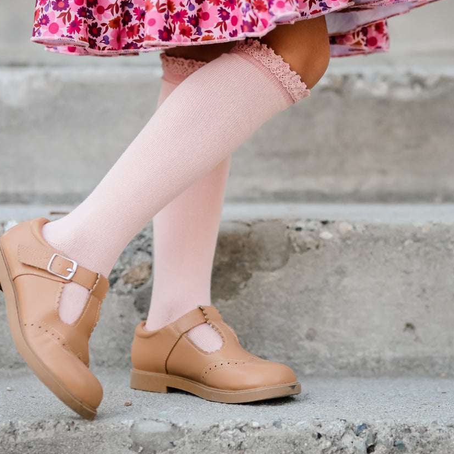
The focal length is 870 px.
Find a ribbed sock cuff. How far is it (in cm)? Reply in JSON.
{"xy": [273, 68], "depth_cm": 93.3}
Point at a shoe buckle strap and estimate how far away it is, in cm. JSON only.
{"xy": [63, 268], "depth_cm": 89.7}
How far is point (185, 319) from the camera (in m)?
1.032
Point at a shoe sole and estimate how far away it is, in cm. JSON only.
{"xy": [18, 327], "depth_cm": 88.1}
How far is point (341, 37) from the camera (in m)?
1.113
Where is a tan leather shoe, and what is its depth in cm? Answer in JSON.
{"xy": [39, 312], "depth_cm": 88.2}
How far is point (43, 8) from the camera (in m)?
0.931
